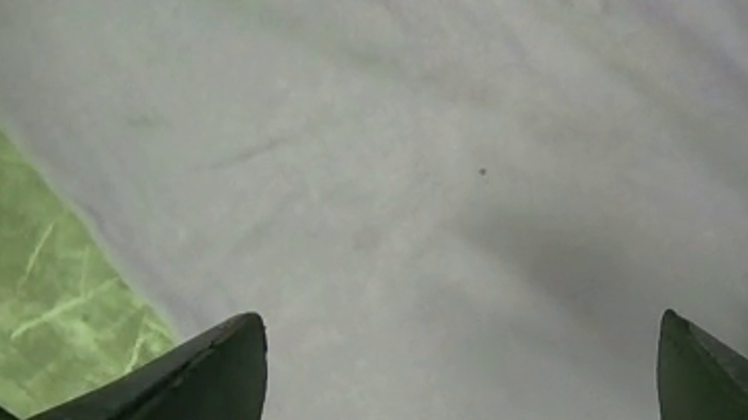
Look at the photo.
Lining my fingers up with the cloth seen at column 450, row 55 takes a sideways move of 4 millimeters to the left.
Counting only the direction the gripper points, the cloth seen at column 450, row 55 is ahead of the jaw tips by 69 millimeters.
